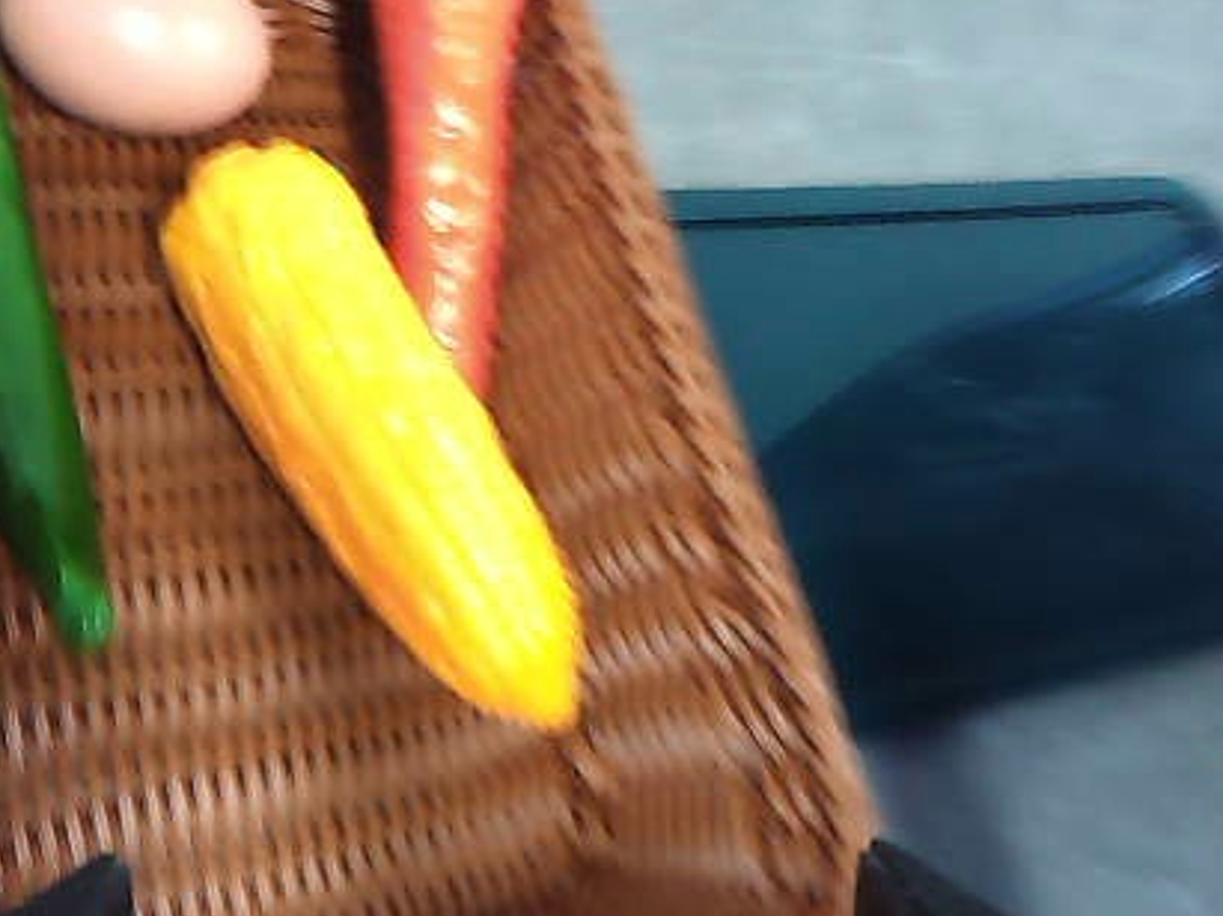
Query: For a 10 centimeters opening, is the corn narrow enough? (Y/N)
Result: Y.
Query: How far does the corn lie from the point of view of this shot?
Result: 27.7 centimeters.
Query: real length of the corn?
Result: 14.0 centimeters.
